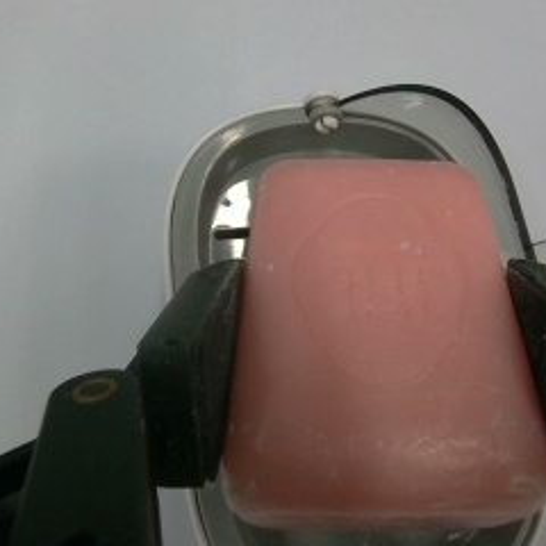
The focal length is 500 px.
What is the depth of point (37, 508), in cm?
4.9
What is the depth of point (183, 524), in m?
0.14
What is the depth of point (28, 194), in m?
0.17
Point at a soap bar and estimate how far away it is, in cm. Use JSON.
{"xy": [387, 435], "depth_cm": 7.7}
